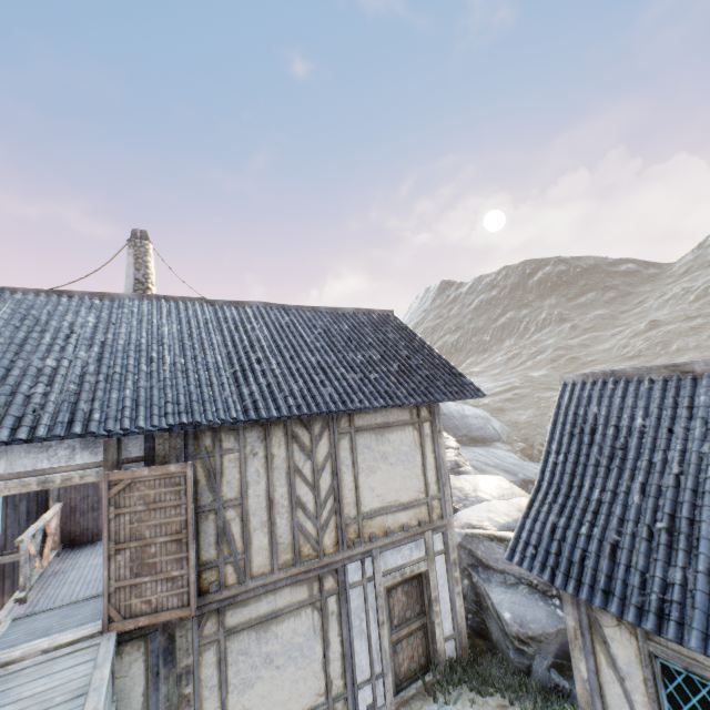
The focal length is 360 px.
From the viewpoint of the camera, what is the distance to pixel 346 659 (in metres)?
6.64

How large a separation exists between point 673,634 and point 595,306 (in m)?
91.6

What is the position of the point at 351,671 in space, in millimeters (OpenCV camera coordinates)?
(-73, 5925, 6641)

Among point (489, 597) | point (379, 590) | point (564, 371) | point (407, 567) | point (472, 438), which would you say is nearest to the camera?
point (379, 590)

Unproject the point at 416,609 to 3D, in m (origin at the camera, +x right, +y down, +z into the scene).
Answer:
(1.33, 5.49, 7.66)

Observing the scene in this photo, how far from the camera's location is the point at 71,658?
4.57 m

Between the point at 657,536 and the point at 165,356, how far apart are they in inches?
322

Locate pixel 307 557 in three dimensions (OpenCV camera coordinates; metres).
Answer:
(-0.88, 3.77, 6.62)

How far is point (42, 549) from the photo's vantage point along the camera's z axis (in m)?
9.00

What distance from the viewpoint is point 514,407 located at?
4472 centimetres

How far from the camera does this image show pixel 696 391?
217 inches

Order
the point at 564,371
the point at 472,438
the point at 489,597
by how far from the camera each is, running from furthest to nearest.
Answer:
the point at 564,371, the point at 472,438, the point at 489,597

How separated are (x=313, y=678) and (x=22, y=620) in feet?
16.2

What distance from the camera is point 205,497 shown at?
5.96 meters

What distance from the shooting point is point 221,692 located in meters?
5.63

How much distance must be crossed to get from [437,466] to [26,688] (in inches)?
286

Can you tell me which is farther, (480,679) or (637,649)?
(480,679)

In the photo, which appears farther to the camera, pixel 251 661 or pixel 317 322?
pixel 317 322

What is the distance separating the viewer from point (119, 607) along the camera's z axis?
507cm

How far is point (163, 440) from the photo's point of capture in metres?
5.80

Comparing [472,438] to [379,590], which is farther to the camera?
[472,438]

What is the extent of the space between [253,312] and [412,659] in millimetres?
8665

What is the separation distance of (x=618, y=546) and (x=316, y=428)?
5.07 meters
